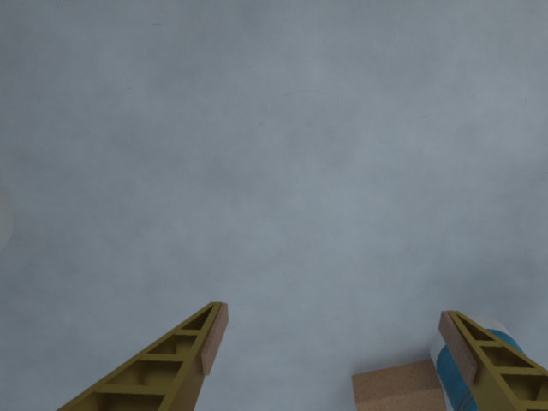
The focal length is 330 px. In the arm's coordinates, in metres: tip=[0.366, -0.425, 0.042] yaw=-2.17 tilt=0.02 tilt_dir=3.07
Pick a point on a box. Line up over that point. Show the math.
Box: at (399, 389)
Where the gripper would land: (321, 180)
Error right in the picture ≈ 0.069 m
Error up in the picture ≈ -0.163 m
Picture right, in the arm's axes = (cos(yaw), sin(yaw)) = (cos(-2.17), sin(-2.17)) = (-0.564, -0.826)
Picture up, in the arm's axes = (-sin(yaw), cos(yaw)) = (0.826, -0.564)
Move = error right * picture right + error up * picture up = 0.069 * (-0.564, -0.826) + (-0.163) * (0.826, -0.564) = (-0.174, 0.035) m
Target = tip + move = (0.366, -0.425) + (-0.174, 0.035) = (0.192, -0.390) m
Length of the move = sqrt((-0.174)^2 + 0.035^2) = 0.177 m
Lined up before moving (within 0.02 m)? 0.177 >= 0.02, so no
